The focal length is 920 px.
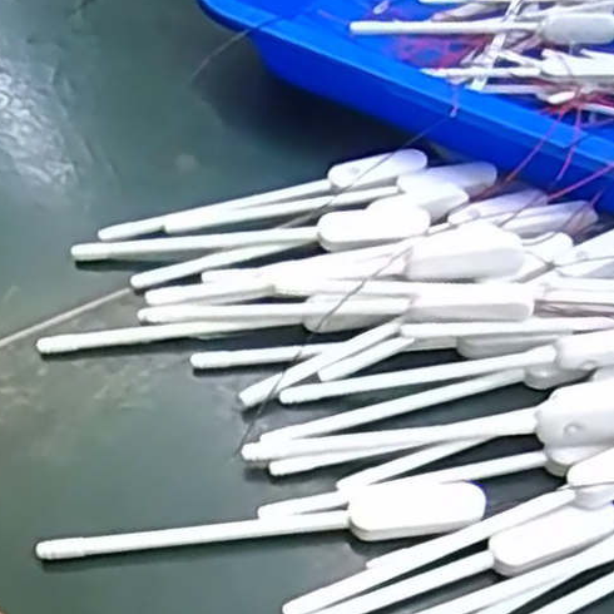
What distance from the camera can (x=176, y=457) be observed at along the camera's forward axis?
32.5cm

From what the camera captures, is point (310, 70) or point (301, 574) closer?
point (301, 574)

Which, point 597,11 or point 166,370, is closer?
point 166,370

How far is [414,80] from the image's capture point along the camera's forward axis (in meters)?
0.39

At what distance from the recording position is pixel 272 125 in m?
0.45

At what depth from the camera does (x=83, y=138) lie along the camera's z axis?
17.50 inches

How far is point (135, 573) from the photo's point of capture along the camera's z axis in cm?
29.6

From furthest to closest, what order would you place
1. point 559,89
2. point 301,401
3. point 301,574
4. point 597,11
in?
point 597,11 > point 559,89 > point 301,401 > point 301,574

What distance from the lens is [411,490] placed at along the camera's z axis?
11.95 inches

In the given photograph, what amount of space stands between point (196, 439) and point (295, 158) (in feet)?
0.51

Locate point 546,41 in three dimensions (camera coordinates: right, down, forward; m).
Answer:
(0.118, -0.130, 0.462)

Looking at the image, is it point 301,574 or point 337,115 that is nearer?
point 301,574

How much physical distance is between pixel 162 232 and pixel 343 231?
0.07m

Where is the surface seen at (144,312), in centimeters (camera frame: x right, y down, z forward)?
(-6.3, 0.3, 36.4)

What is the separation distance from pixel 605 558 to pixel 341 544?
0.282 feet

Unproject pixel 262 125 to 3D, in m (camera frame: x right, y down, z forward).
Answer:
(-0.021, -0.085, 0.448)

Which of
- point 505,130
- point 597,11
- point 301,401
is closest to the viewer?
point 301,401

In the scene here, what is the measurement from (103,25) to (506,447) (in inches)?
12.72

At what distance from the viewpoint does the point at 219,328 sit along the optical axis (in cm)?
35.5

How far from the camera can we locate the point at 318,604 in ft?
0.92

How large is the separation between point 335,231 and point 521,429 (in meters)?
0.12

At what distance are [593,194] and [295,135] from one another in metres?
0.14

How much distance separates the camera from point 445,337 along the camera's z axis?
0.34m
